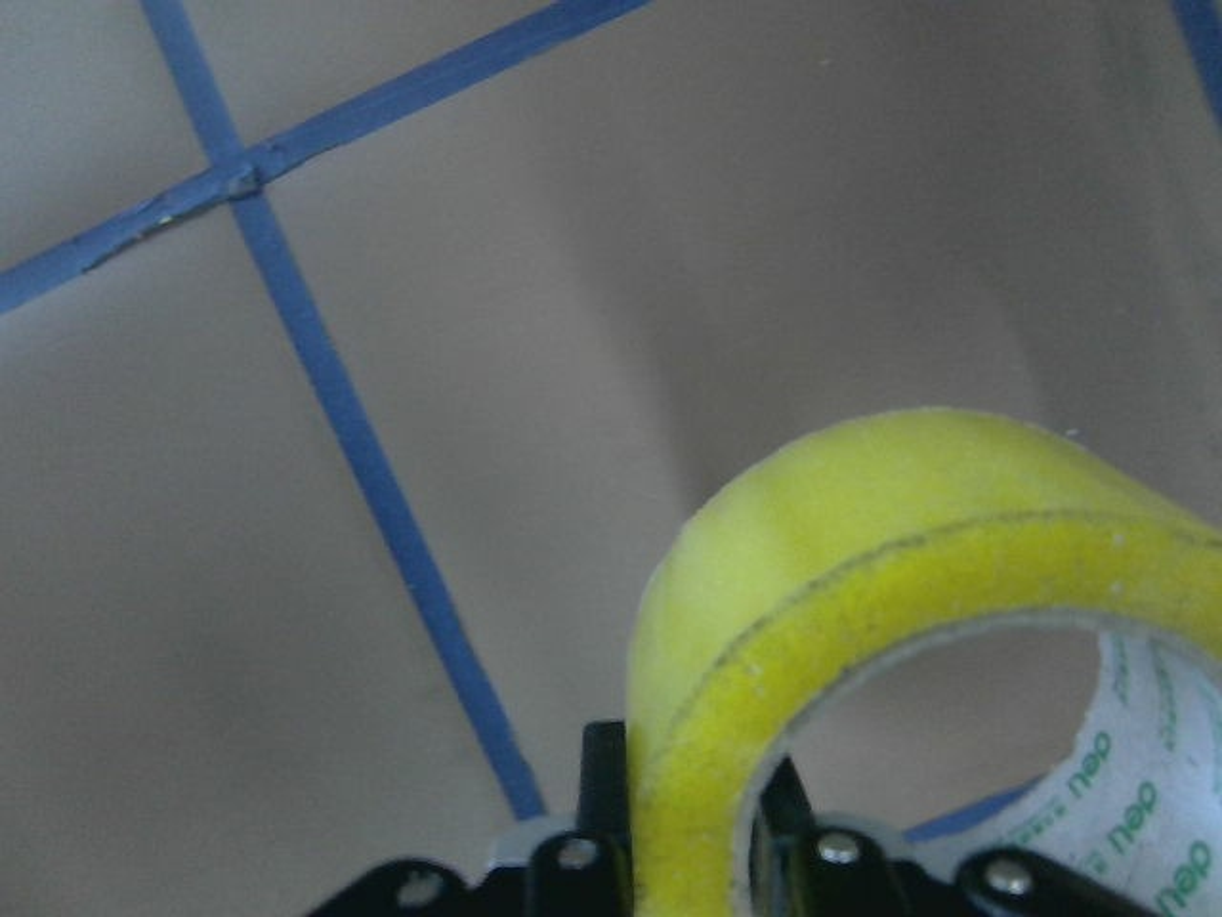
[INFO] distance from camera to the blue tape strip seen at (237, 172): 22.4 centimeters
